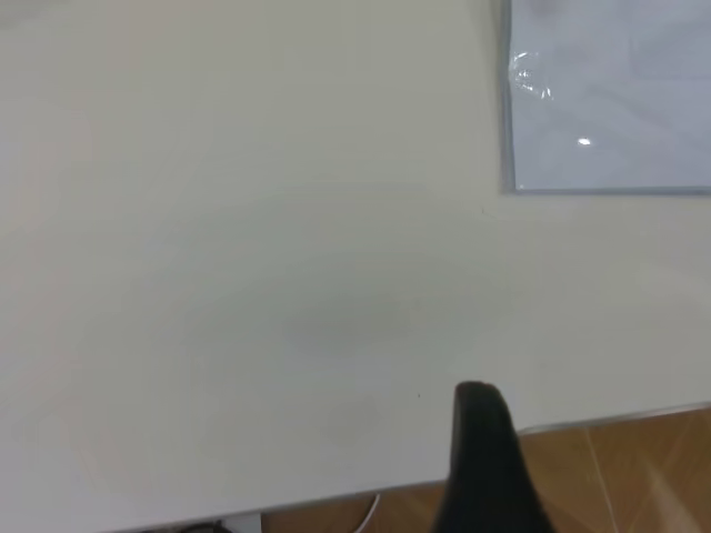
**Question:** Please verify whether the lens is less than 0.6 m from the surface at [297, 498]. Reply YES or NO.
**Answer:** YES

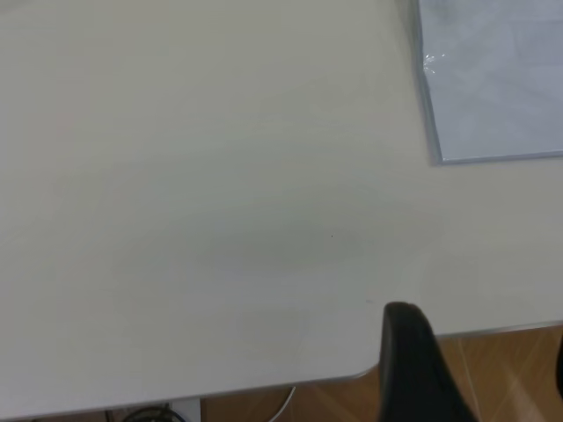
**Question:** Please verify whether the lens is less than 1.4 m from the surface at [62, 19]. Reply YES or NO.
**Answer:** YES

